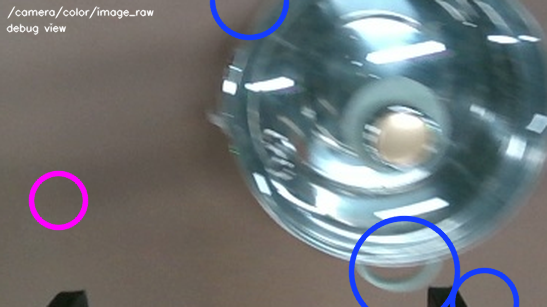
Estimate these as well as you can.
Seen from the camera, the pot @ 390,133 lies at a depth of 387 mm.
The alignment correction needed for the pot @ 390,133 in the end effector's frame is 76 mm to the right and 4 mm up.
